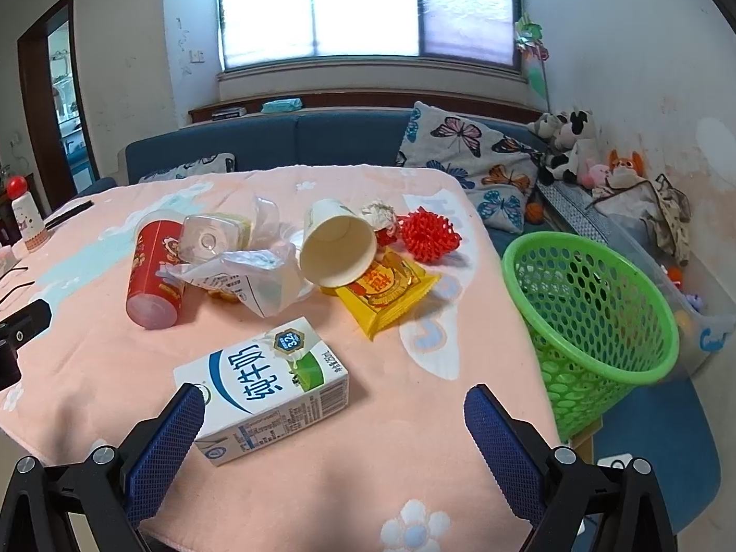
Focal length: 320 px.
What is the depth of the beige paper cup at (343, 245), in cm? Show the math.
Real size: about 7.0 cm
Opposite edges: (303, 239), (376, 251)
Size in the image = sqrt((376 - 303)^2 + (251 - 239)^2) = 74 px
Distance from the camera = focal length * real size / size in the image = 320 * 7.0 / 74 = 30.3 cm
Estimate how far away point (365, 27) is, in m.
1.525
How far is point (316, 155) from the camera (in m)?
1.337
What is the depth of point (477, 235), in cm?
41.1
